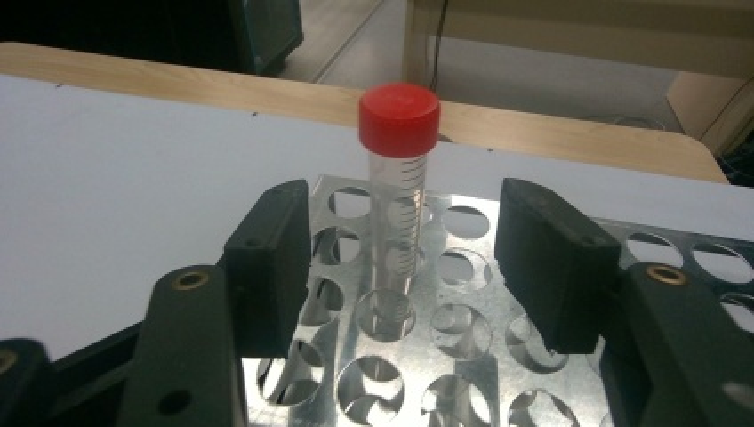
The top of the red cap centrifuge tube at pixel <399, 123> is 5.3 in above the table.
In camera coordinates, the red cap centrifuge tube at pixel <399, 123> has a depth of 3.7 in.
